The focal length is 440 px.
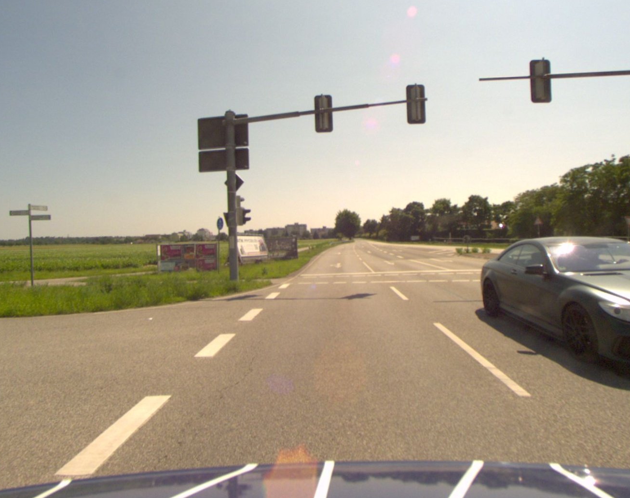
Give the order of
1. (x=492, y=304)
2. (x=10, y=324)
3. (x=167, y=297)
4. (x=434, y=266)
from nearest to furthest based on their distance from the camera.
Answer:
(x=492, y=304), (x=10, y=324), (x=167, y=297), (x=434, y=266)

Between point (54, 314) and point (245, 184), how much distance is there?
788 cm

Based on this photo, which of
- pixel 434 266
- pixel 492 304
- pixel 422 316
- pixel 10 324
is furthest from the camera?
pixel 434 266

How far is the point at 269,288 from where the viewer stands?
15.8m

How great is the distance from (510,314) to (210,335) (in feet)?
17.0

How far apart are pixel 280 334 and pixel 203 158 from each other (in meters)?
11.0

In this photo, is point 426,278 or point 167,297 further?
point 426,278

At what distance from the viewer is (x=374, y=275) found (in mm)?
18884

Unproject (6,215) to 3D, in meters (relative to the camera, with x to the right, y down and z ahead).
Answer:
(-11.75, -1.29, 17.15)

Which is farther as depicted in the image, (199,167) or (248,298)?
(199,167)

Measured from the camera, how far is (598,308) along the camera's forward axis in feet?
18.6

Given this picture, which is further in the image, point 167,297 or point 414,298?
point 167,297

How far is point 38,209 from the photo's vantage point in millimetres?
17512

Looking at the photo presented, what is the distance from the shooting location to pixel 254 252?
1207 inches

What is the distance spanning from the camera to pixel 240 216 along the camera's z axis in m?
16.4

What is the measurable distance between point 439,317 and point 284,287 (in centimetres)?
817

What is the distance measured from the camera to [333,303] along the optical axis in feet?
37.1

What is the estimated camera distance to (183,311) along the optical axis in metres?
11.3

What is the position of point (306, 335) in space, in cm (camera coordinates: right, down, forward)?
(-13, 150, 770)

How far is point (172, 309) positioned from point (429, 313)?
6.76m

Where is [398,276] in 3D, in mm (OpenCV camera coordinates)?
(3447, 1131, 17942)

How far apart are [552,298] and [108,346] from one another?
704 centimetres

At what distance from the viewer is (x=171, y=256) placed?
24.4 metres
